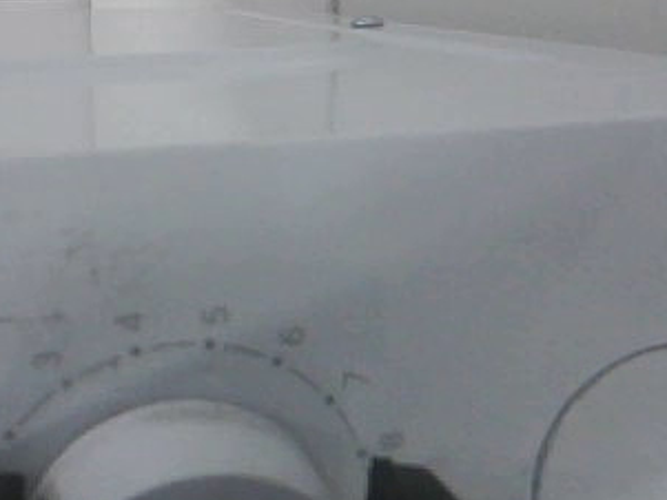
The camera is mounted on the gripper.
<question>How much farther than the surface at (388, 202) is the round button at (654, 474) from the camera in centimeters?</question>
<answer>roughly 2.1 cm</answer>
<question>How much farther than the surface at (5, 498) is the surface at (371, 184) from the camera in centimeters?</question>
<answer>roughly 2.2 cm</answer>
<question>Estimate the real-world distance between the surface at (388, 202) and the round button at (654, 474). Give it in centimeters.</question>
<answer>roughly 5.3 cm</answer>
